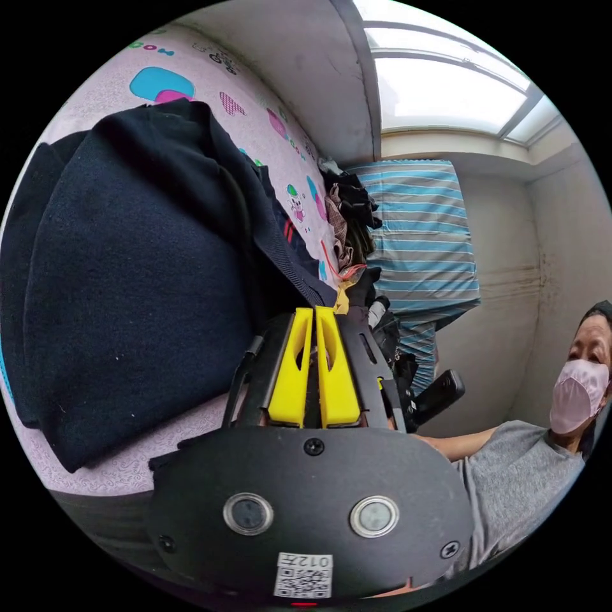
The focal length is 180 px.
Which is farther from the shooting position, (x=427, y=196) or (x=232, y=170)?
(x=427, y=196)

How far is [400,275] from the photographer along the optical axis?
1426 millimetres

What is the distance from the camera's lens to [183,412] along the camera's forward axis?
0.490 ft

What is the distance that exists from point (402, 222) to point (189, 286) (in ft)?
5.424

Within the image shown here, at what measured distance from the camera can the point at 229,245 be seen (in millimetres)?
254

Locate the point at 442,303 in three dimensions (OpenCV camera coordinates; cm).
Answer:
(123.4, -6.2, 139.2)

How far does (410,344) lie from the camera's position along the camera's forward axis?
66.38 inches

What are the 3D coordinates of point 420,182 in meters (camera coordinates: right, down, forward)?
(1.003, -1.152, 1.186)

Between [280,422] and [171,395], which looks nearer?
[280,422]

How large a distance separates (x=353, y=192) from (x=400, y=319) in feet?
3.940

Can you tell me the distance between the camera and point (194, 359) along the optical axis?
0.572 ft

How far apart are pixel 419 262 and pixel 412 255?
0.276ft

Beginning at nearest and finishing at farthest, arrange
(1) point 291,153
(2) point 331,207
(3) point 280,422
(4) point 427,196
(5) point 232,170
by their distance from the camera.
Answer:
(3) point 280,422 < (5) point 232,170 < (1) point 291,153 < (2) point 331,207 < (4) point 427,196

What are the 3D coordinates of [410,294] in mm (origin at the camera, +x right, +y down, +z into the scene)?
(904, -139, 1449)

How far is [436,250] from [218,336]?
1.729 meters

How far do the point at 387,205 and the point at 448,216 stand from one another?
0.588m

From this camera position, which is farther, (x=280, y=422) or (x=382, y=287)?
(x=382, y=287)

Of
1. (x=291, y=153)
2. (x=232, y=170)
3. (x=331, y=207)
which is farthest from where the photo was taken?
(x=331, y=207)

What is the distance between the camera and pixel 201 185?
187 millimetres

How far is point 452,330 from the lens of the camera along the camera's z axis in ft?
6.886

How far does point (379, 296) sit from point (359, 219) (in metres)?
0.674

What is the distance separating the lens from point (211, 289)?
0.706ft

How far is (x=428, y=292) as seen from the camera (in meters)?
1.395
